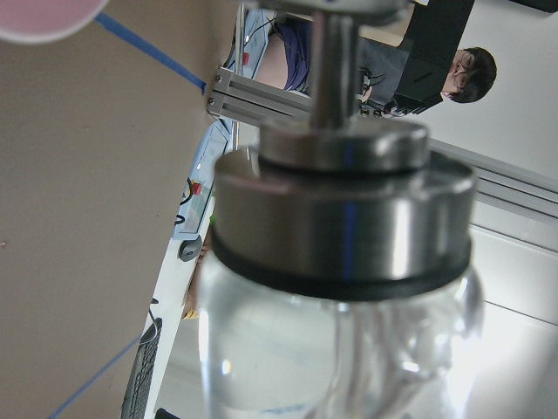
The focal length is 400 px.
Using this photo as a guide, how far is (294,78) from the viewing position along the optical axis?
4.988ft

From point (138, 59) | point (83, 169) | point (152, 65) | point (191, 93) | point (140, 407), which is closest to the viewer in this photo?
point (83, 169)

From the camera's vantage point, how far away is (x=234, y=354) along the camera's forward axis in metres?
0.274

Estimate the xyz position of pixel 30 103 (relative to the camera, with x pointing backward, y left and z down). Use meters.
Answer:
(-0.258, 0.160, -0.067)

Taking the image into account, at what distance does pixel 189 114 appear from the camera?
1.753 ft

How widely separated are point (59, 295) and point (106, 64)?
0.691 ft

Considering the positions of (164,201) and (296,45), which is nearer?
(164,201)

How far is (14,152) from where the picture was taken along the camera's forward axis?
259mm

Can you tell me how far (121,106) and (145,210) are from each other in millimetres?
165

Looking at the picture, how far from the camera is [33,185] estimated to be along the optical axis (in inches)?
11.27

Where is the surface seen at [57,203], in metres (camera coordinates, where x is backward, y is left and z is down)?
(-0.322, 0.177, -0.003)

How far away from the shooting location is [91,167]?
0.351 metres

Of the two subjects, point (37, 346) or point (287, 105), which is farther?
point (287, 105)

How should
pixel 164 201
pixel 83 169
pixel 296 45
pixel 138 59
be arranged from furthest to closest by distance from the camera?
1. pixel 296 45
2. pixel 164 201
3. pixel 138 59
4. pixel 83 169

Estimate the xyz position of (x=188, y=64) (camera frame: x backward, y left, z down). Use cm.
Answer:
(-47.8, 10.8, -17.0)

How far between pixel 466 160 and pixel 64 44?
505mm

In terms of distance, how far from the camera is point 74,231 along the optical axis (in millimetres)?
358

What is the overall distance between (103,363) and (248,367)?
0.354 meters

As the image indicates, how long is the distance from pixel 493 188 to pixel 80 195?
1.711ft

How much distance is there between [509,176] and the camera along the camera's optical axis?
1.857 feet

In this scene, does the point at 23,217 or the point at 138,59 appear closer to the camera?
the point at 23,217

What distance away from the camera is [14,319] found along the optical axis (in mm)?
315

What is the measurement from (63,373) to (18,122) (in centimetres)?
29.4
